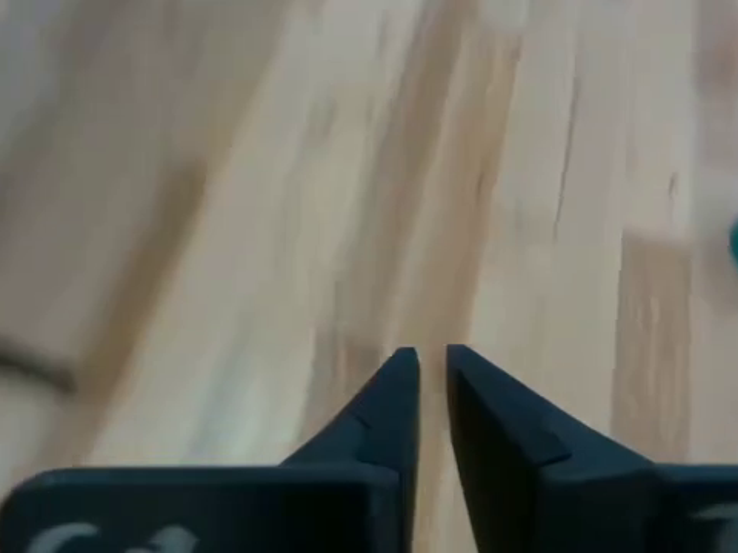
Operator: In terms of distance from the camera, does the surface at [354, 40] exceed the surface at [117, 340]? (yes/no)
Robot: yes
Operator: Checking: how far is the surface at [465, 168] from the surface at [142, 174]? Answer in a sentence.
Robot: The distance separating the surface at [465, 168] and the surface at [142, 174] is roughly 209 mm.
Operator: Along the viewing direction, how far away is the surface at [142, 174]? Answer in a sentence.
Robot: The range from the camera to the surface at [142, 174] is 319 mm.
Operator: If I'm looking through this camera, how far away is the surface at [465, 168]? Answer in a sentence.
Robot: The estimated depth of the surface at [465, 168] from the camera is 336 mm.
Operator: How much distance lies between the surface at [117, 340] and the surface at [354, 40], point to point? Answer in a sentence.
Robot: The surface at [354, 40] lies at a distance from the surface at [117, 340] of about 262 mm.
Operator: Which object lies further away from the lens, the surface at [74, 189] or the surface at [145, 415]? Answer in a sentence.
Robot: Of the surface at [74, 189] and the surface at [145, 415], the more remote from the camera is the surface at [74, 189].
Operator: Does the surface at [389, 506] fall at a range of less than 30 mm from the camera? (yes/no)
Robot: no
